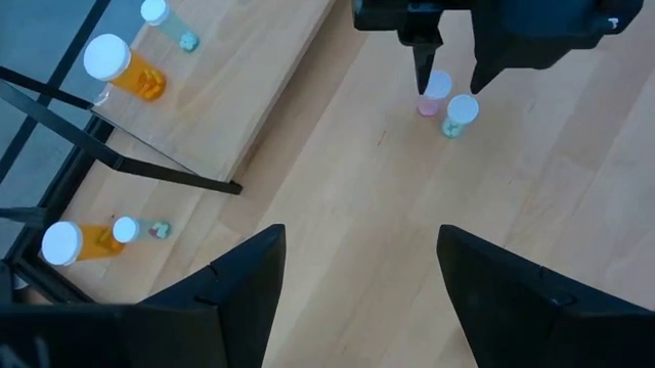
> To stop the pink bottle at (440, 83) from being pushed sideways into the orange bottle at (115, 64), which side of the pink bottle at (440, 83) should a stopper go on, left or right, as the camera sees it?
left
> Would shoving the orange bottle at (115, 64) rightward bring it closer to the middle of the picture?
yes
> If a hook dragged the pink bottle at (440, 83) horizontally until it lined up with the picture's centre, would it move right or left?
left
